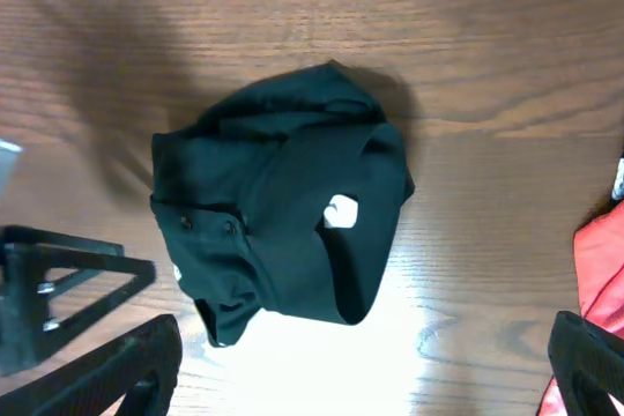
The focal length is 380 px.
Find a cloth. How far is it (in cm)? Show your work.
Position in the image: (294, 145)
Opposite edges: (165, 244), (407, 173)
Size in the image = √((407 - 165)² + (244 - 173)²) = 252 px
Real size ≈ 21.2 cm
Depth = focal length · real size / size in the image = 380 · 21.2 / 252 = 32.0 cm
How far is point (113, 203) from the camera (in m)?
0.387
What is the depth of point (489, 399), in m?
0.389
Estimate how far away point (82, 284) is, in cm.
40.6
